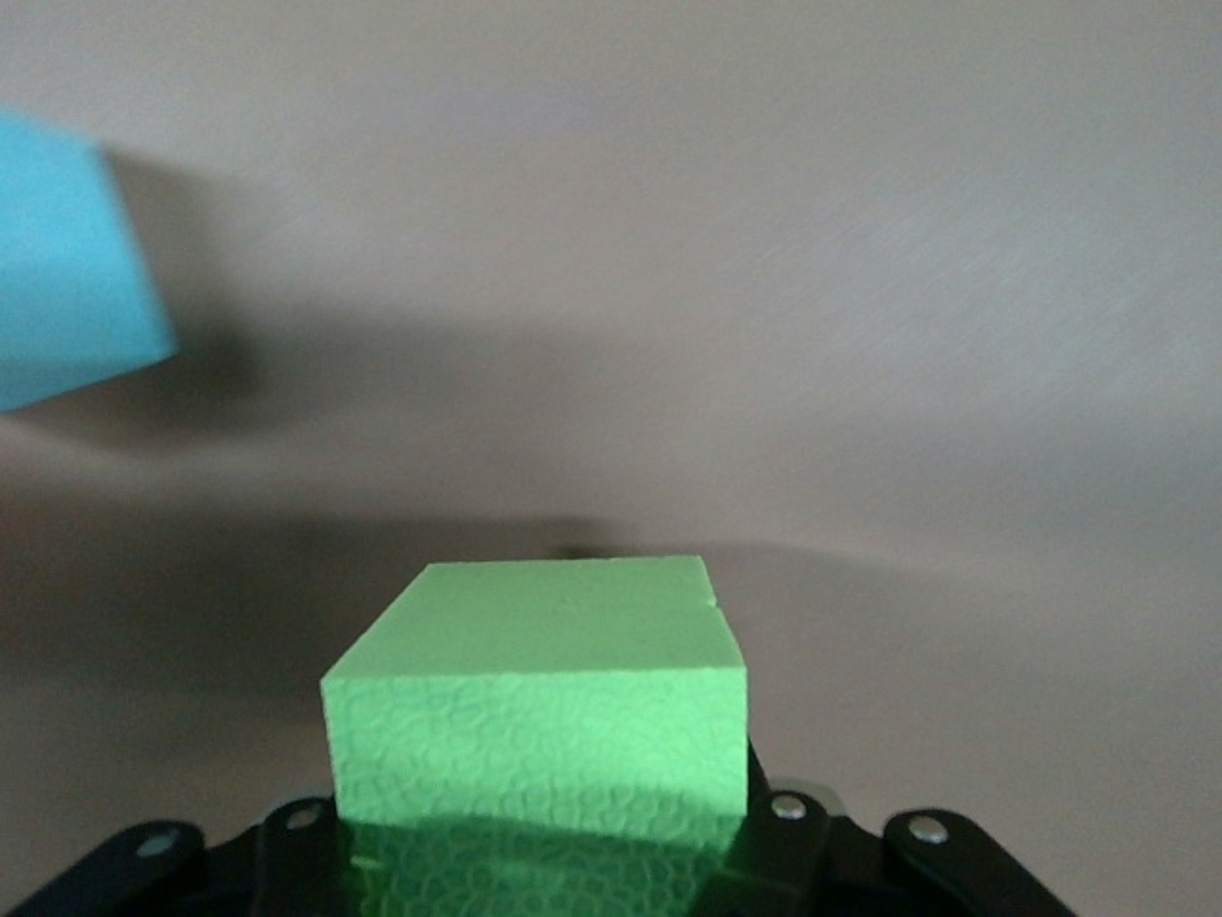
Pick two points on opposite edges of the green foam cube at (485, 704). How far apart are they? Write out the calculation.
Real span ≈ 6.1 cm
Opposite edges: (325, 708), (745, 698)
Apparent span = √((745 - 325)² + (708 - 698)²) = 420 px
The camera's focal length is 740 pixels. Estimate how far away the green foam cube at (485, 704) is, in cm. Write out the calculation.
Depth = focal length · real span / apparent span = 740 · 6.1 / 420 = 10.7 cm
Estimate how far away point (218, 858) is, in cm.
10.9
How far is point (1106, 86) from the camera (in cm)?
17.8
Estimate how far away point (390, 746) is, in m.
0.11
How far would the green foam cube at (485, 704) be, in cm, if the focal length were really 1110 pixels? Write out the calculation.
Depth = focal length · real span / apparent span = 1110 · 6.1 / 420 = 16.1 cm
